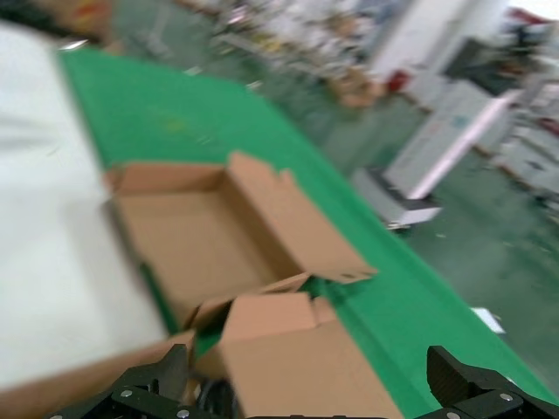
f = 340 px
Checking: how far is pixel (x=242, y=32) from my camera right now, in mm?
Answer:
Roughly 4595 millimeters.
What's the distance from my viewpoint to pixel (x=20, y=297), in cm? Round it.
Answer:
Close to 34 centimeters.
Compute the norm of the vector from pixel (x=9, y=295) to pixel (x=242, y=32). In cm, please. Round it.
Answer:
~495 centimeters
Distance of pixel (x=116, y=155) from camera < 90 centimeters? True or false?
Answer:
True.
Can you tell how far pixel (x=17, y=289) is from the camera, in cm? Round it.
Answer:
Its depth is about 34 centimeters.
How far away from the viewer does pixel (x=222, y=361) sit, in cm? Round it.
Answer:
It's about 35 centimeters away.
